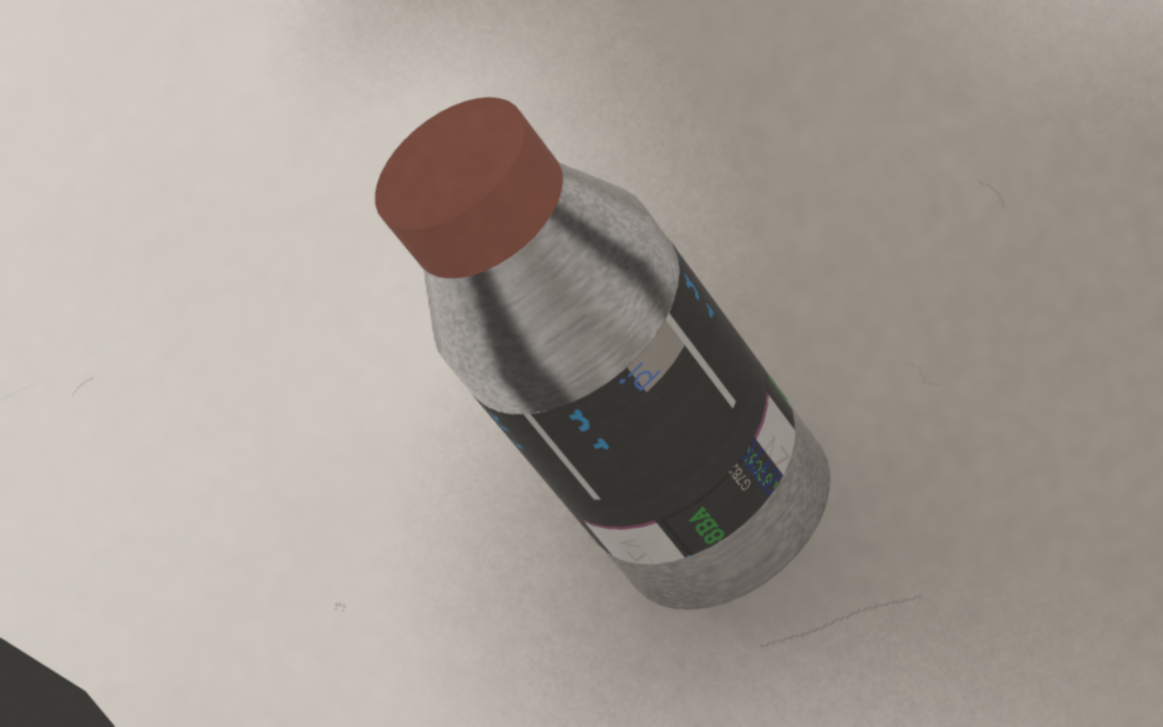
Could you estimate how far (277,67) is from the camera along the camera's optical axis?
2.486ft

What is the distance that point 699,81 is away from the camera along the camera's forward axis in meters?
0.661

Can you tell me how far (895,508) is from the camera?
0.545 metres

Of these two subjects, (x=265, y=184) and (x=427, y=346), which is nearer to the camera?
(x=427, y=346)

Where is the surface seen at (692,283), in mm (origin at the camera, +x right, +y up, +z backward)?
(20, 14, -526)

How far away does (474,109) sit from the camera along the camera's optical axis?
20.13 inches

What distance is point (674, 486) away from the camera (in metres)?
0.530

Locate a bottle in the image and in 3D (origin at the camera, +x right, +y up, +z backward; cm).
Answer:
(603, 358), at (0.4, 0.1, -51.0)

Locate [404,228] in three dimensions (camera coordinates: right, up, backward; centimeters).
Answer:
(-3.0, 2.3, -49.9)

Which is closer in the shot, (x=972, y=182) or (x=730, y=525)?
(x=730, y=525)

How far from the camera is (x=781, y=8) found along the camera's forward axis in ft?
2.174

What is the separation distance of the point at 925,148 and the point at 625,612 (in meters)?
0.118

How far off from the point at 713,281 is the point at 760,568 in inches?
3.40

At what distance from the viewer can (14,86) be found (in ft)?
2.702

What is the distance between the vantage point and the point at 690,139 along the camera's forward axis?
649 millimetres

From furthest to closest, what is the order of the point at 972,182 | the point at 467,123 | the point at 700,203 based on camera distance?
the point at 700,203, the point at 972,182, the point at 467,123

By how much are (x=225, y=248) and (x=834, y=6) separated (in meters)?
0.163

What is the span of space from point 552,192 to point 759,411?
0.063 m
